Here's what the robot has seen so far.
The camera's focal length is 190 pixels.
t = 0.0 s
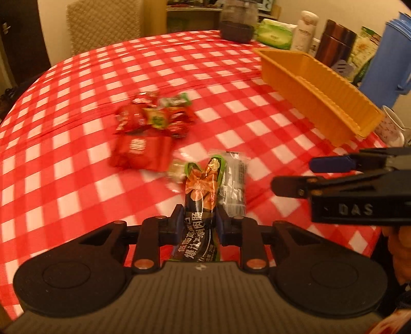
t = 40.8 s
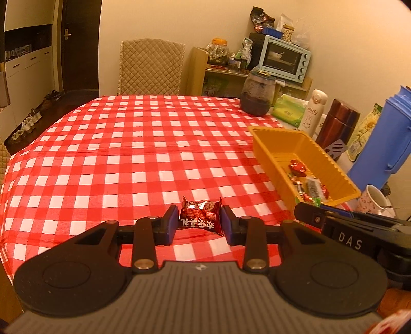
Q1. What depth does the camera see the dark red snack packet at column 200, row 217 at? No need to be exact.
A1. 6 in.

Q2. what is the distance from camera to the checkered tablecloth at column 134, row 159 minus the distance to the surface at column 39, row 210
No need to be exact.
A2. 6 in.

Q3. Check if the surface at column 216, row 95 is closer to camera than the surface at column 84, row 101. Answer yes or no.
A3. Yes.

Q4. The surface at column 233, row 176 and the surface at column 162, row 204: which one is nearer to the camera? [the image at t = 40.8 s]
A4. The surface at column 162, row 204.

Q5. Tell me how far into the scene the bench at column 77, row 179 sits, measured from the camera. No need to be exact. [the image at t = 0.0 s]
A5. 8 in.

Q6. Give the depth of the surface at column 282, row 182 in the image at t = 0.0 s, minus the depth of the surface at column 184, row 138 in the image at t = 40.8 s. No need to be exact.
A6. -14 in.

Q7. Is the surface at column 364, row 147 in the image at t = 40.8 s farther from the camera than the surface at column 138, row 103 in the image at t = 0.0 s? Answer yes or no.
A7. Yes.

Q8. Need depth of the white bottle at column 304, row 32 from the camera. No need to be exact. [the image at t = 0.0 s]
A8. 18 in.

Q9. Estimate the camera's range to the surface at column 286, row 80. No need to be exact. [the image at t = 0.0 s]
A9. 12 in.

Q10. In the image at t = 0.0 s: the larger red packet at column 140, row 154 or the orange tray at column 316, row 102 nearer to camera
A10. The larger red packet.

